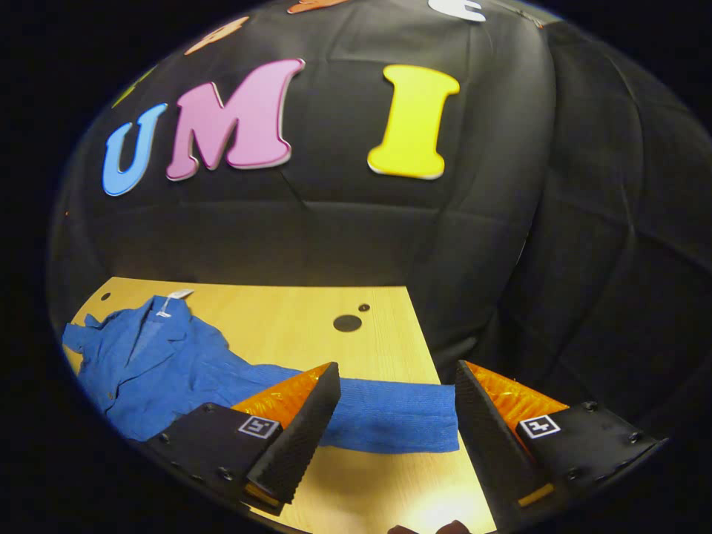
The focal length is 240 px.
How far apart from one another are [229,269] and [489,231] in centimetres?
67.3

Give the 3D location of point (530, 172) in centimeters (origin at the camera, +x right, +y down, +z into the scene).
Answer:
(42.9, -28.4, 43.4)

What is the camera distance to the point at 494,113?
0.364 metres

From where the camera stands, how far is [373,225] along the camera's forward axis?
1.673 feet

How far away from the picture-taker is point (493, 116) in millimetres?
369

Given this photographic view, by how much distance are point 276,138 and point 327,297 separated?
1.328ft

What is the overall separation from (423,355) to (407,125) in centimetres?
48.9

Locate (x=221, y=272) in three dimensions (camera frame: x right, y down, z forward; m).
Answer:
(-0.363, 0.013, 0.560)

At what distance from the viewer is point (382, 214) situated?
0.497 m

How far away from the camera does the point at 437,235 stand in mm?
525

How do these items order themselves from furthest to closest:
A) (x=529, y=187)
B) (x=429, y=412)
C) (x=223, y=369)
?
(x=529, y=187), (x=223, y=369), (x=429, y=412)

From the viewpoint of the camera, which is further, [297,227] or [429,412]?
[297,227]

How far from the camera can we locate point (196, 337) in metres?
0.338

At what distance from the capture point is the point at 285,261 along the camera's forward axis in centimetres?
55.0

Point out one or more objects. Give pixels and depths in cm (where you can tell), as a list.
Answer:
- blue collared garment (159, 363)
- white tag (173, 295)
- wooden table (271, 312): 45.9 cm

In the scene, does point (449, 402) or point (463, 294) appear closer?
point (449, 402)

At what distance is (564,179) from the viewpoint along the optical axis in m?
0.380

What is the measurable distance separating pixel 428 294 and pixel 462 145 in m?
0.439
